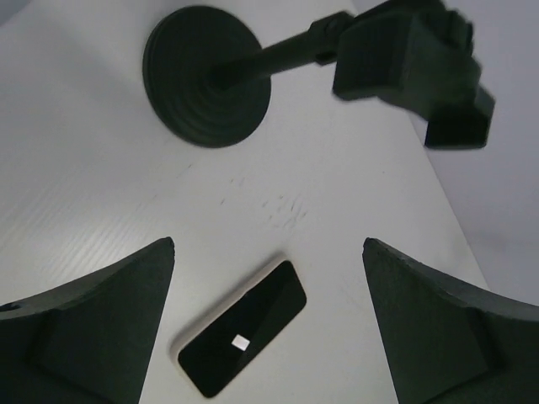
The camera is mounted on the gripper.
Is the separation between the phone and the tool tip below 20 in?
yes
